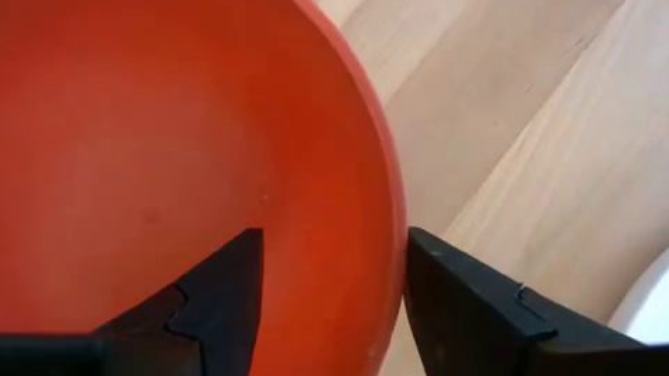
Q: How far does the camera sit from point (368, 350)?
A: 10.3 centimeters
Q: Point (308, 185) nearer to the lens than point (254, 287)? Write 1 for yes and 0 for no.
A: 0
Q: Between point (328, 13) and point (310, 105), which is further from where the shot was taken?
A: Point (328, 13)
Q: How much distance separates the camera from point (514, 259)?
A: 18.4 centimeters
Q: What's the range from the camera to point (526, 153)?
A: 18.6 centimeters
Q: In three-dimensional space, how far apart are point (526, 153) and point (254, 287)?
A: 14.4 centimeters
